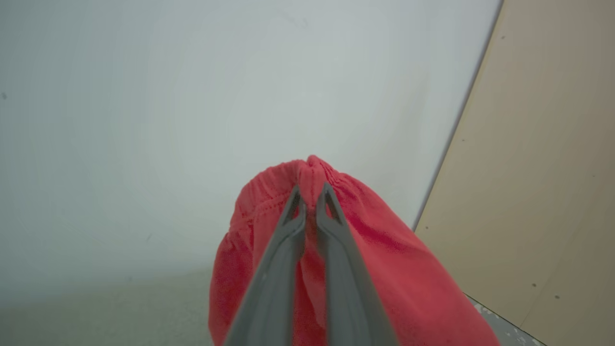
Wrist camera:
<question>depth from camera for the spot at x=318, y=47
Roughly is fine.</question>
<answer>About 52 centimetres from the camera.</answer>
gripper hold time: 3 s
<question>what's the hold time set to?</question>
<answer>3 s</answer>
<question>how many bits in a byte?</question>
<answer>8 bits</answer>
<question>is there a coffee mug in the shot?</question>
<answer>No, there's no mug in view.</answer>
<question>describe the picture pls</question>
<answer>A grey two-fingered gripper is pinching a piece of red fabric in front of a pale wall, with a beige panel on the right.</answer>
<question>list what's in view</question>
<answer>red cloth, grey gripper fingers, pale wall, beige panel</answer>
